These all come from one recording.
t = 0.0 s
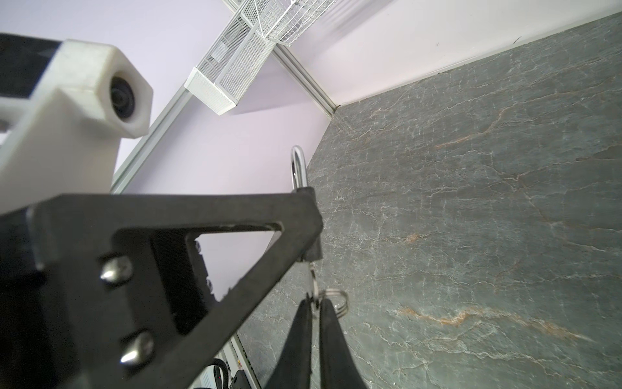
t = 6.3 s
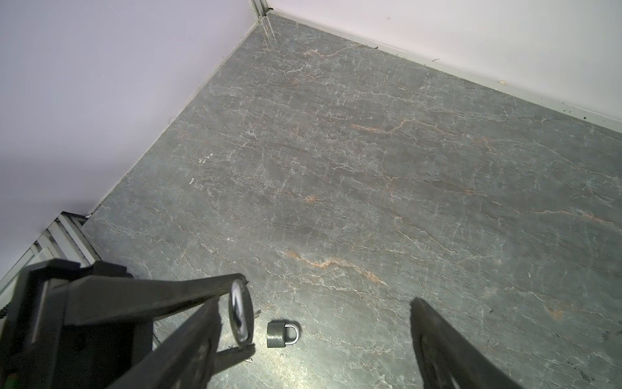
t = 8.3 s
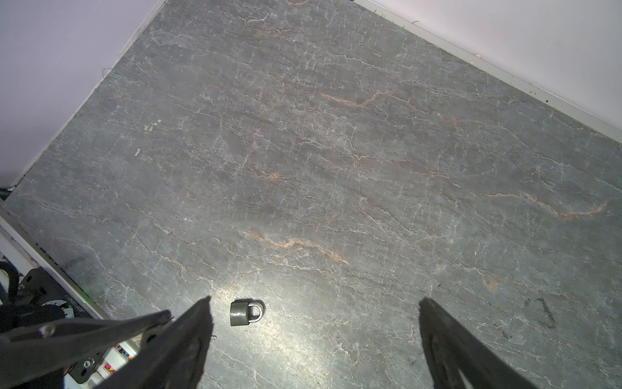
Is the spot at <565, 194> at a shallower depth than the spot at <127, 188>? Yes
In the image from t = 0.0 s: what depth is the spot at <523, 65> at About 0.356 metres.
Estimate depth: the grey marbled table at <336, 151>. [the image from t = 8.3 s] The camera is 0.389 metres from the grey marbled table at <336, 151>.
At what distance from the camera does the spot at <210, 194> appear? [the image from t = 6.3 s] Depth: 0.461 metres.
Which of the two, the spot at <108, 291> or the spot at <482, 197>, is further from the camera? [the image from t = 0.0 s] The spot at <482, 197> is further.
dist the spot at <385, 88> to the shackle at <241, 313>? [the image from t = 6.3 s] Straight line: 0.473 metres.
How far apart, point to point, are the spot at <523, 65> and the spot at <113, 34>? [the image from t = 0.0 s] 0.812 metres
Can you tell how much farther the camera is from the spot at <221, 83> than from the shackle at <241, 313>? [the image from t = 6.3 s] Approximately 0.446 metres.
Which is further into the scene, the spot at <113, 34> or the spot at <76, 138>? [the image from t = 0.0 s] The spot at <113, 34> sits farther back.
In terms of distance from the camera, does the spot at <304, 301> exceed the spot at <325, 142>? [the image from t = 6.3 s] No
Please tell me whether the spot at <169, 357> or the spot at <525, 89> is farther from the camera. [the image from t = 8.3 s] The spot at <525, 89> is deeper.
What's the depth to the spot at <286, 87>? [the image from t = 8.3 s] Estimated at 0.418 metres.
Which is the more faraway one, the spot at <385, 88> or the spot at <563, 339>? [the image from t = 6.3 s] The spot at <385, 88> is the farther one.
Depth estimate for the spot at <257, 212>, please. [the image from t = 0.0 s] Roughly 0.079 metres.
